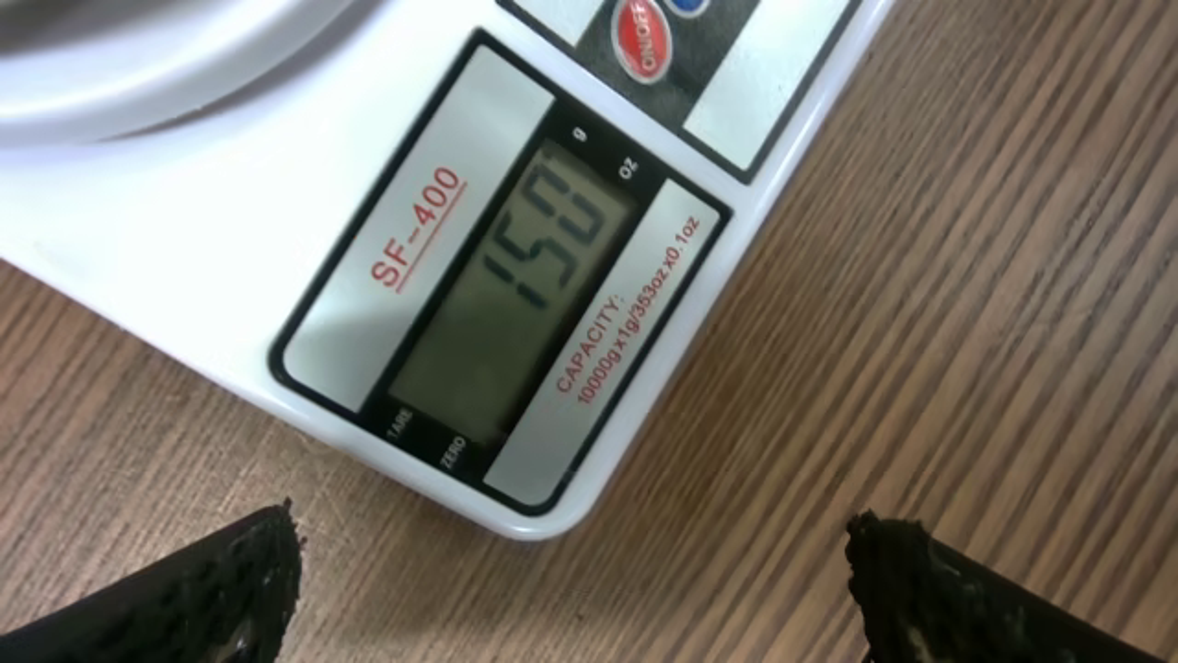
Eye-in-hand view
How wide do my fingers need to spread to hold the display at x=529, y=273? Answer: 2.1 centimeters.
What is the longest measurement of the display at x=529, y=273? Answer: 5.1 centimeters.
